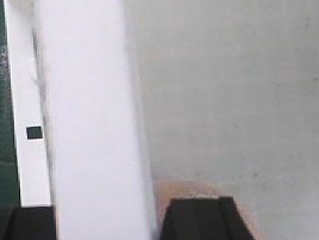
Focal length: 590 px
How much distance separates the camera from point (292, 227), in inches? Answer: 13 in
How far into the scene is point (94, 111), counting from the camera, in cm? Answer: 9 cm
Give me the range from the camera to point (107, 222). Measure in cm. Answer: 9 cm
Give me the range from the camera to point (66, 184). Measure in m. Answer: 0.09 m
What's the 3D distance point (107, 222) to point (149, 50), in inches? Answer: 10 in
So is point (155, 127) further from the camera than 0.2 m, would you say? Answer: yes
